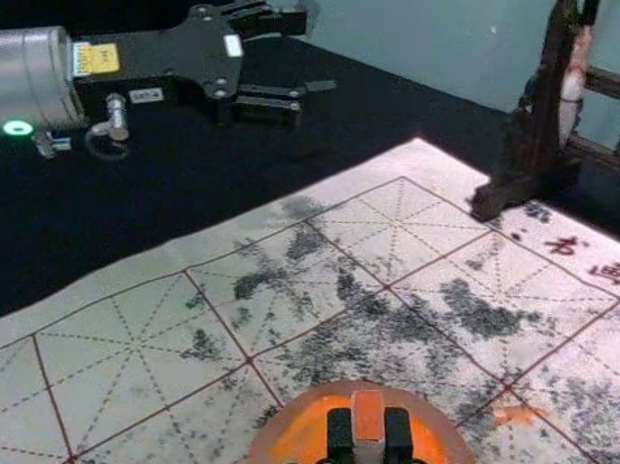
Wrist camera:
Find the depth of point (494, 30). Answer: 488 millimetres.
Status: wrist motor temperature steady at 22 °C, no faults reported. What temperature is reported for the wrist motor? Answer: 22 °C
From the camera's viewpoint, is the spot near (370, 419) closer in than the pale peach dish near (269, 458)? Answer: Yes.
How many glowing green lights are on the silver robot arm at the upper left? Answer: There is one glowing green light.
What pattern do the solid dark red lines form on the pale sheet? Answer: Grid
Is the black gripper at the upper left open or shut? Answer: Open
